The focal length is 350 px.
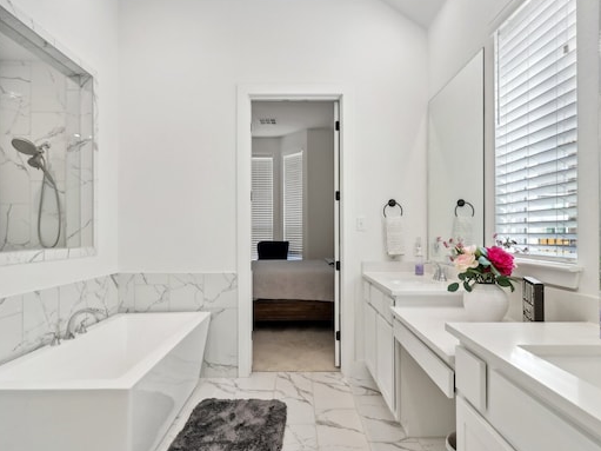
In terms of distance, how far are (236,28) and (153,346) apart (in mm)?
2547

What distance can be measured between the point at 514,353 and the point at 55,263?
7.74 feet

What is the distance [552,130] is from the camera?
151 centimetres

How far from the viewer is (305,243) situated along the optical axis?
6351 mm

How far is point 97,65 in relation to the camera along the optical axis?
2.59 meters

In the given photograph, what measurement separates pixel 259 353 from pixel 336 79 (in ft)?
8.28

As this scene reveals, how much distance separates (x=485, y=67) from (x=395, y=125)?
918 millimetres

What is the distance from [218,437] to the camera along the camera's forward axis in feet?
6.45

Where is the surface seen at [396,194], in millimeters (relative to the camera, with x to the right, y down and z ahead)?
(790, -249, 2919)

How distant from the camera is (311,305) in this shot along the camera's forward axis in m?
4.07

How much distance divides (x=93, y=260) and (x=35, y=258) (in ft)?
1.95

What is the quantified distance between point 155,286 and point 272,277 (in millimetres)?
1482

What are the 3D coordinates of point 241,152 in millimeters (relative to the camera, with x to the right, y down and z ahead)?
(-477, -588, 2867)

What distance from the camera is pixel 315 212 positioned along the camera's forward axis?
6.37 m

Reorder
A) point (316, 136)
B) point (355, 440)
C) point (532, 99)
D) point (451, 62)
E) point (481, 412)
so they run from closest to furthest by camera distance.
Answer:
point (481, 412) < point (532, 99) < point (355, 440) < point (451, 62) < point (316, 136)

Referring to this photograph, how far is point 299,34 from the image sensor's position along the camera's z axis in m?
2.90

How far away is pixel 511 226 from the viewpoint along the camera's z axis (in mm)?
1795

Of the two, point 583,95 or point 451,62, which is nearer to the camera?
point 583,95

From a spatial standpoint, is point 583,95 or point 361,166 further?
point 361,166

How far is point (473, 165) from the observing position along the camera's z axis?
2.17 metres

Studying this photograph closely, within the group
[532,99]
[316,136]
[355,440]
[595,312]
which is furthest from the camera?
[316,136]

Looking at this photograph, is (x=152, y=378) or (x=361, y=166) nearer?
(x=152, y=378)

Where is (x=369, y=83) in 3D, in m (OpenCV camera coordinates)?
(0.56, -1.16, 2.92)
